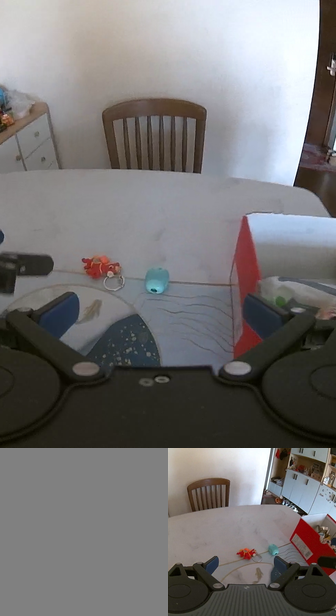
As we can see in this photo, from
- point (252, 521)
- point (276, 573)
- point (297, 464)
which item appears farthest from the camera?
point (297, 464)

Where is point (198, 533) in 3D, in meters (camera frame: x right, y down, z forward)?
(-0.191, 0.004, 0.311)

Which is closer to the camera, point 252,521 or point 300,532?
point 300,532

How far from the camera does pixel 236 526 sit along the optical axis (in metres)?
0.368

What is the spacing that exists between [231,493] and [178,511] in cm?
68.1

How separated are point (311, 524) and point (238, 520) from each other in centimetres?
31.9

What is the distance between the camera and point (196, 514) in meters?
0.387

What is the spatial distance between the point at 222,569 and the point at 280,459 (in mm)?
3186

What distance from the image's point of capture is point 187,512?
0.940 m

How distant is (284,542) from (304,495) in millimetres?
1982

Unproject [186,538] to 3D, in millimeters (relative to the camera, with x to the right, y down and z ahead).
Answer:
(-228, 23, 283)

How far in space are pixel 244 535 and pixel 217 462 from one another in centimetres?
89.3

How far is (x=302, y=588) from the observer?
48mm

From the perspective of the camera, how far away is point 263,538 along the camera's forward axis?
342 mm

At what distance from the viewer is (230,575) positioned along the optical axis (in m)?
0.226

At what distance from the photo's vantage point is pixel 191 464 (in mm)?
628

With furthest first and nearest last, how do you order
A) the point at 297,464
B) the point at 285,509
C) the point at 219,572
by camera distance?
the point at 297,464, the point at 285,509, the point at 219,572

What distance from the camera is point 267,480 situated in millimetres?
2679

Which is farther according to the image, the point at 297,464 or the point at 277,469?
the point at 277,469

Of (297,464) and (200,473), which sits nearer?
(200,473)

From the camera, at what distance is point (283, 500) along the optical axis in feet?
7.707

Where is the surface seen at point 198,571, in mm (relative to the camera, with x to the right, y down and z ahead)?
(-50, 37, 75)

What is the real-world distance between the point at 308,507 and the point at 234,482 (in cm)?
164.0
